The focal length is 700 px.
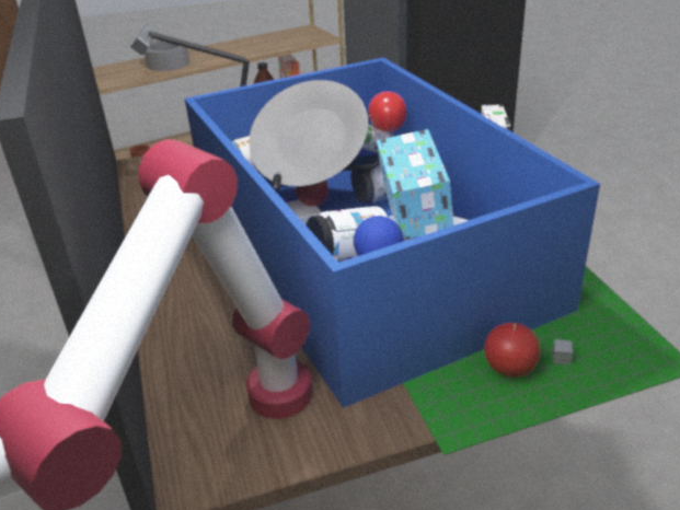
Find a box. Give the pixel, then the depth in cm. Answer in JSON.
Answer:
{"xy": [415, 184], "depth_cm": 96.4}

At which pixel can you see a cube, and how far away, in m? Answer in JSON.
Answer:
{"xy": [562, 351], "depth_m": 0.947}

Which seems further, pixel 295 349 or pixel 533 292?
pixel 533 292

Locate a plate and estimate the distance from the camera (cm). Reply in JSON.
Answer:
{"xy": [308, 132], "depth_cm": 121.4}

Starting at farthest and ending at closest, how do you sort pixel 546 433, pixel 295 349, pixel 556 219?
pixel 546 433, pixel 556 219, pixel 295 349

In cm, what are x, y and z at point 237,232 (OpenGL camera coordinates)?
(-10.7, 2.3, -73.6)

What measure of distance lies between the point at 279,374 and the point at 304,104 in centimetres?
54.3

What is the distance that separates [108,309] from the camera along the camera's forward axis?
55.5 centimetres

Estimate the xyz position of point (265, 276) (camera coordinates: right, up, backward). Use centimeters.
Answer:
(-8.4, -2.4, -80.1)

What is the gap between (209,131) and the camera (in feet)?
3.748

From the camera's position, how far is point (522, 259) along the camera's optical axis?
0.933m

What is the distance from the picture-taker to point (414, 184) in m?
0.964

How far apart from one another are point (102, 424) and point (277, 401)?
412mm

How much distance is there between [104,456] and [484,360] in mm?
600

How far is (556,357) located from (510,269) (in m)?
0.142

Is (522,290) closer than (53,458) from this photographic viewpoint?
No

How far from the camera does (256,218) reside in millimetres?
1032

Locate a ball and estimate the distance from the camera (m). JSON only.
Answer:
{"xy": [376, 234], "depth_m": 0.887}

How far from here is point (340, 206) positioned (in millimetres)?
1339

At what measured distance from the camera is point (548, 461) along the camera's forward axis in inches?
64.29

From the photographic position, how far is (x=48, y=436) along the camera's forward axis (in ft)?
1.539
